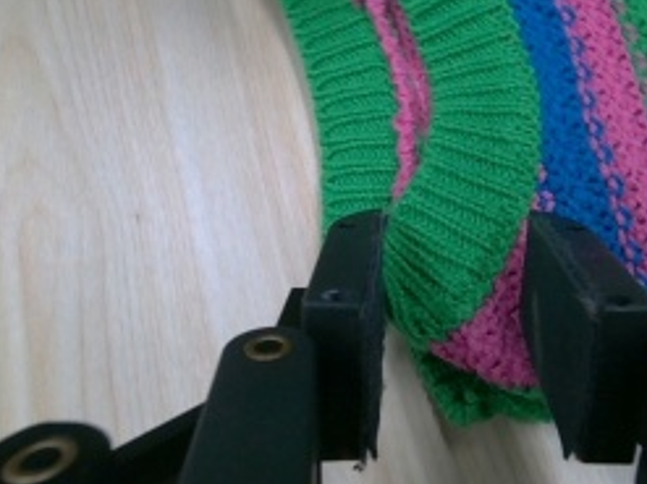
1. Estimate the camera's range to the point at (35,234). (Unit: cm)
The camera is 14.0 centimeters from the point at (35,234).
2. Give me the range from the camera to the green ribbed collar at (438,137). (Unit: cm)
9.9 centimeters, roughly.
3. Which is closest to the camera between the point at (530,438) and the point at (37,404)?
The point at (530,438) is closer.
